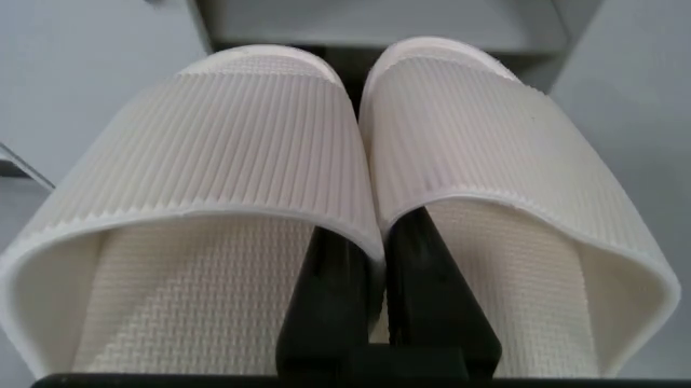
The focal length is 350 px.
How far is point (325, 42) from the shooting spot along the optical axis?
24.9cm

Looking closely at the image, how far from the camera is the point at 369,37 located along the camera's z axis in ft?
0.82

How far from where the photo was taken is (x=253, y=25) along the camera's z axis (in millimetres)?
258

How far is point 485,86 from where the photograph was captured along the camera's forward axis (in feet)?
0.39

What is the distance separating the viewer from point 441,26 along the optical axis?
0.25 metres

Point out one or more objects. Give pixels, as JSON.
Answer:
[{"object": "white slippers", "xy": [226, 151]}]

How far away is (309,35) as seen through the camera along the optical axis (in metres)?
0.25

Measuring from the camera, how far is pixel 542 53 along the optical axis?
0.788ft
